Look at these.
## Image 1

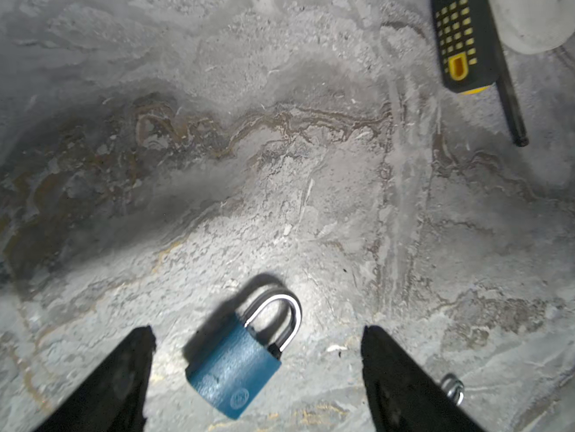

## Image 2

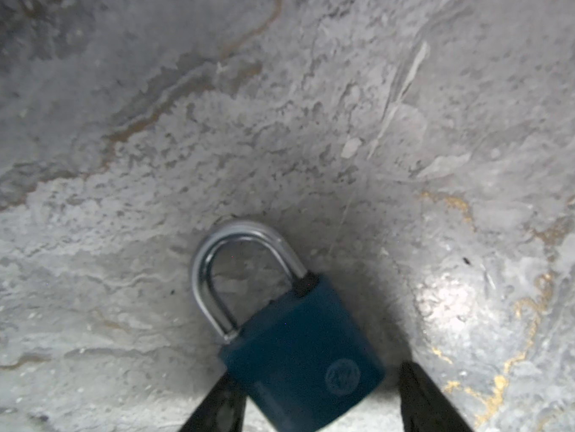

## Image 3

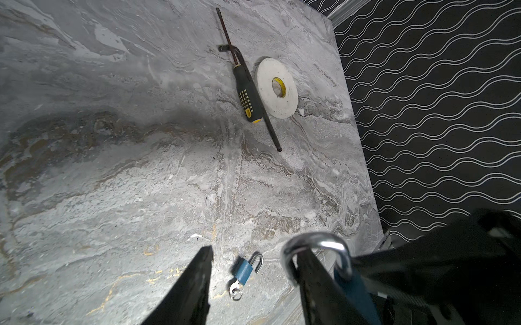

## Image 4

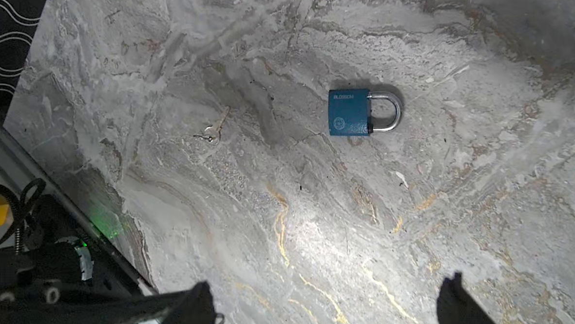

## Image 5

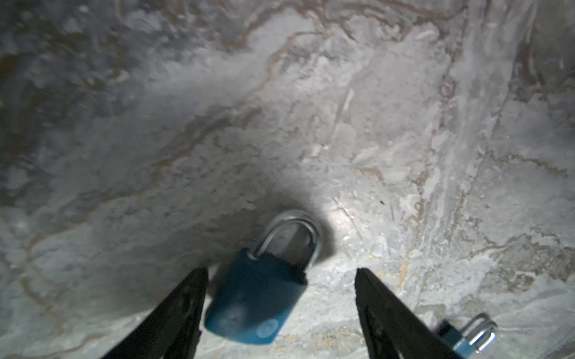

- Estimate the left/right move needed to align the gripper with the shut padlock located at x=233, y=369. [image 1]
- 0.5 inches left.
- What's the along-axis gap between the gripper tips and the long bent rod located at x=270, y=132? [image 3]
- About 10.5 inches.
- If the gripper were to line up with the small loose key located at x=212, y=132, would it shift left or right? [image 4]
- Left.
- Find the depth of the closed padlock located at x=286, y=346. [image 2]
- About 3.1 inches.
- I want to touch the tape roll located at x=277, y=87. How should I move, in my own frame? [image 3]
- 2.0 inches right / 1.2 inches up / 13.4 inches forward.
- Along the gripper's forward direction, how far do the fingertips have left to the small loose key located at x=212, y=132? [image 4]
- About 9.3 inches.
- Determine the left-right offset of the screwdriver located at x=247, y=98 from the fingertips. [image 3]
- 0.4 inches left.
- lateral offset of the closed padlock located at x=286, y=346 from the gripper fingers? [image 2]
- 0.4 inches left.
